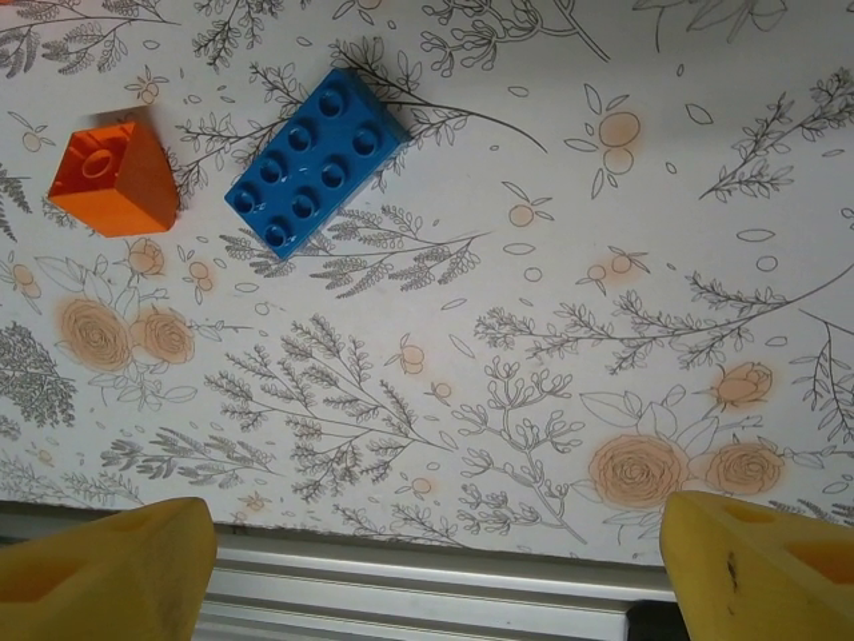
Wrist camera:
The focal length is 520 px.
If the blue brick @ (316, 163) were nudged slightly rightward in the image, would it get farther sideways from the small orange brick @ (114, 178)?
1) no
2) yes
2
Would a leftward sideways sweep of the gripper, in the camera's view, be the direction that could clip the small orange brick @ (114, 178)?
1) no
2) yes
2
